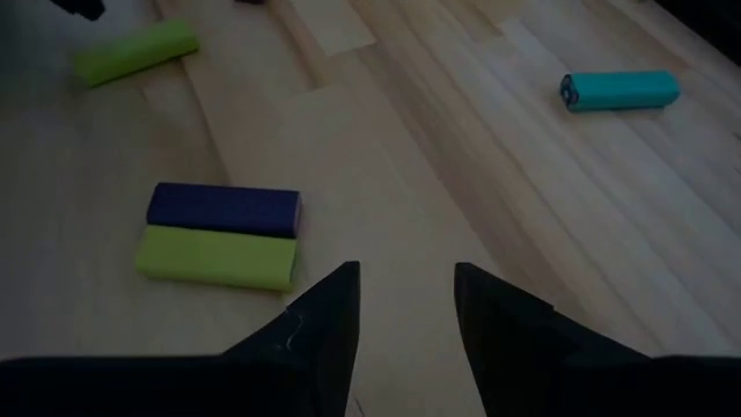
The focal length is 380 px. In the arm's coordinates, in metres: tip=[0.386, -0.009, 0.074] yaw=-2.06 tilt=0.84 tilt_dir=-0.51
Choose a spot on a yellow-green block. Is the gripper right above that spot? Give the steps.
Yellow-green block: at (235, 260)
Going straight down, the gripper lands at: (391, 328)
Offset right in the picture ≈ -0.075 m
Offset up in the picture ≈ 0.029 m
Picture right, in the arm's axes = (cos(yaw), sin(yaw)) = (cos(-2.06), sin(-2.06)) = (-0.470, -0.883)
Picture up, in the arm's axes = (-sin(yaw), cos(yaw)) = (0.883, -0.470)
Move = offset right · picture right + offset up · picture up = -0.075 · (-0.470, -0.883) + 0.029 · (0.883, -0.470) = (0.061, 0.053) m
Goal = tip + move = (0.386, -0.009) + (0.061, 0.053) = (0.447, 0.044) m
Length of the move = √(0.061² + 0.053²) = 0.081 m
Lined up (within 0.02 m)? 0.081 ≥ 0.02, so no
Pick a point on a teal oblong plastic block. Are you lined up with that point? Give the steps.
Teal oblong plastic block: at (595, 92)
Going straight down, the gripper lands at: (391, 328)
Offset right in the picture ≈ 0.140 m
Offset up in the picture ≈ 0.154 m
Picture right, in the arm's axes = (cos(yaw), sin(yaw)) = (cos(-2.06), sin(-2.06)) = (-0.470, -0.883)
Picture up, in the arm's axes = (-sin(yaw), cos(yaw)) = (0.883, -0.470)
Move = offset right · picture right + offset up · picture up = 0.140 · (-0.470, -0.883) + 0.154 · (0.883, -0.470) = (0.070, -0.196) m
Goal = tip + move = (0.386, -0.009) + (0.070, -0.196) = (0.456, -0.205) m
Length of the move = √(0.070² + (-0.196)²) = 0.208 m
Lined up (within 0.02 m)? 0.208 ≥ 0.02, so no
